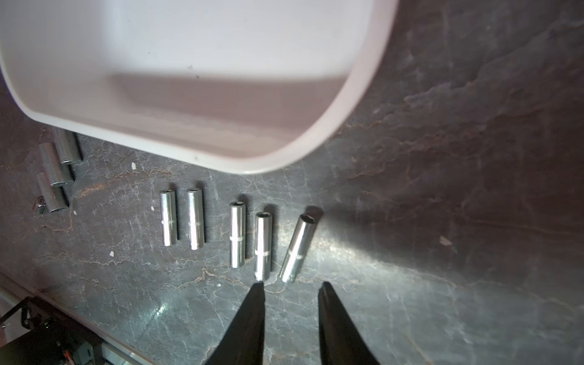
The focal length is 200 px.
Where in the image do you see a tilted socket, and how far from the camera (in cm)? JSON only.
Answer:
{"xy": [298, 248], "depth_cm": 13.6}

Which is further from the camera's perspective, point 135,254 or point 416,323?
point 135,254

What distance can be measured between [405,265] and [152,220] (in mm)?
220

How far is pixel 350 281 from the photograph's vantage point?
13.4cm

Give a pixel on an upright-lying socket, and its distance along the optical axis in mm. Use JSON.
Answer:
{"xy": [262, 246], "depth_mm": 146}

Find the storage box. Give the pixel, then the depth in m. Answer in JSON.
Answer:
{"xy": [347, 104], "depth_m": 0.059}

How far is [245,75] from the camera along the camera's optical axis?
0.137 metres

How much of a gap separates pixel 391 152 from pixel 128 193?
245 mm

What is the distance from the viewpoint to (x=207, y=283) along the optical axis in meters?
0.186

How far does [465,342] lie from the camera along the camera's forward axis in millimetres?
114

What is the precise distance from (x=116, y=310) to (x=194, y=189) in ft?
0.713

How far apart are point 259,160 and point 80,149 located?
0.284 m

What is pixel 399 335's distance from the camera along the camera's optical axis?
0.416 ft

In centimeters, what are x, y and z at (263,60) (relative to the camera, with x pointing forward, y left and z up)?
(13.0, 1.6, 7.0)

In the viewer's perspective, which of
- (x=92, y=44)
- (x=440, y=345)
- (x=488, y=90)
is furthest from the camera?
(x=92, y=44)

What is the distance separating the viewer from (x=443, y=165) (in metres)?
0.106

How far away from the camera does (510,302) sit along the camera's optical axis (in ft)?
0.340

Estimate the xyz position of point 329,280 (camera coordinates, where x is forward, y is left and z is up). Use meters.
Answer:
(0.140, -0.028, -0.064)

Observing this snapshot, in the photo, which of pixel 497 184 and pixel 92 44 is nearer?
pixel 497 184

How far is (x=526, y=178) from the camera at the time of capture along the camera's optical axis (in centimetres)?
9.5
